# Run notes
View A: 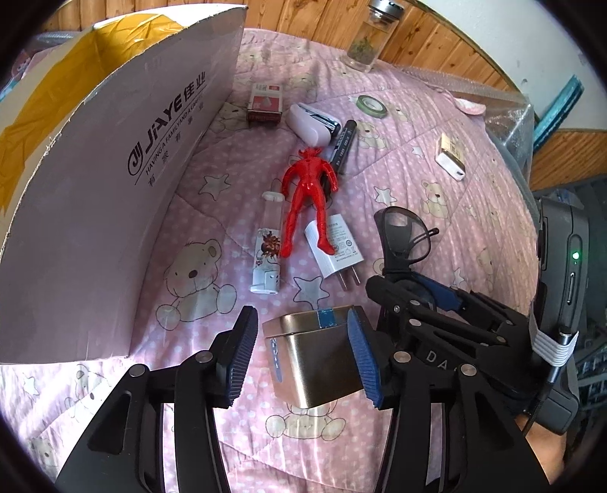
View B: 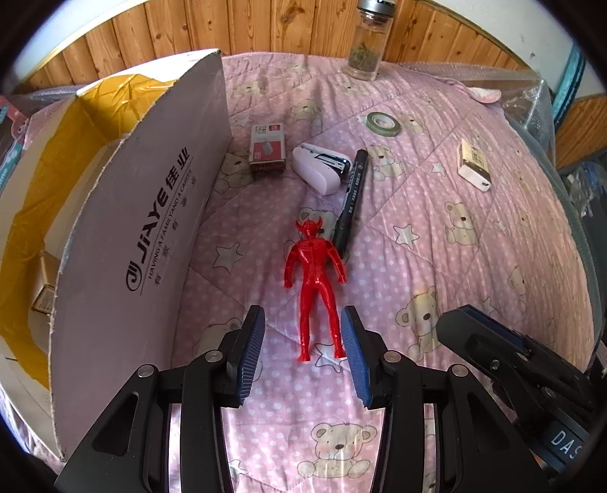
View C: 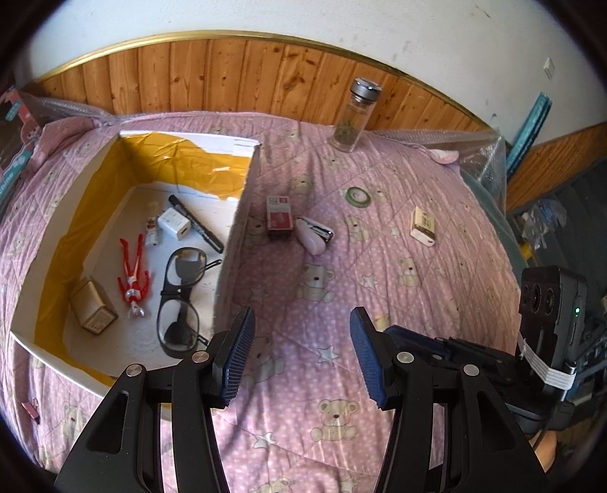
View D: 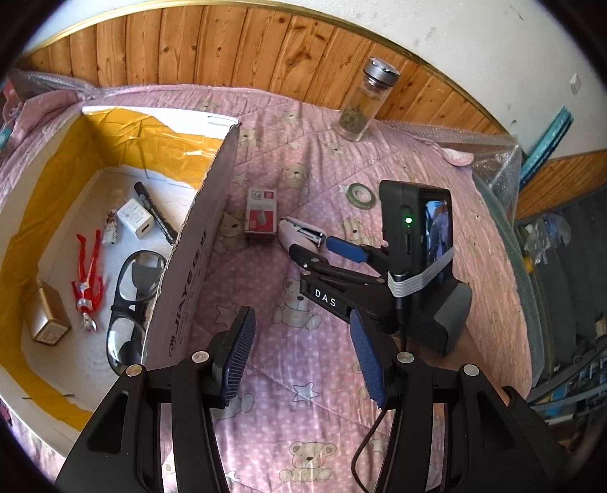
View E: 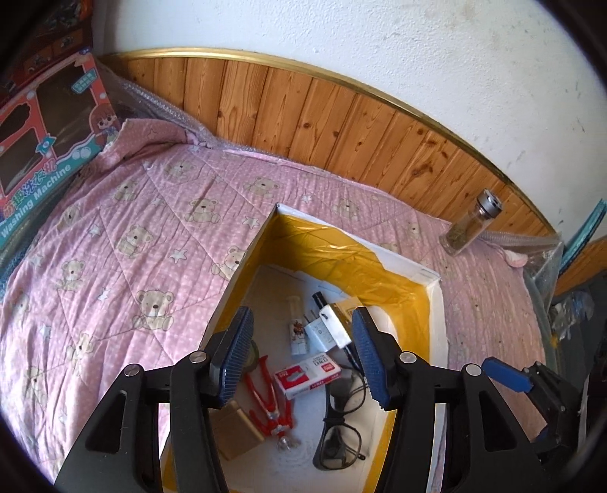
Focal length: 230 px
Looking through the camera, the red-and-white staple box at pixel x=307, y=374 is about 24.0 centimeters away.
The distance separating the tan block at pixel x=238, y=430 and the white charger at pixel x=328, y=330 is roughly 16.5 centimeters.
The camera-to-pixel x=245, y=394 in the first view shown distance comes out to 13.3 centimeters.
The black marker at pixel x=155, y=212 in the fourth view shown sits 23.9 centimeters from the camera.
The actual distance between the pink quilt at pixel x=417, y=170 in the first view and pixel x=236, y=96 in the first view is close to 25.1 centimeters.
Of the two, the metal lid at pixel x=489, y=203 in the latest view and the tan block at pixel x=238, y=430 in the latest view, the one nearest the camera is the tan block.
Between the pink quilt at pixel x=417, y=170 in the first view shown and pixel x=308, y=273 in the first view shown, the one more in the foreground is pixel x=308, y=273 in the first view shown.
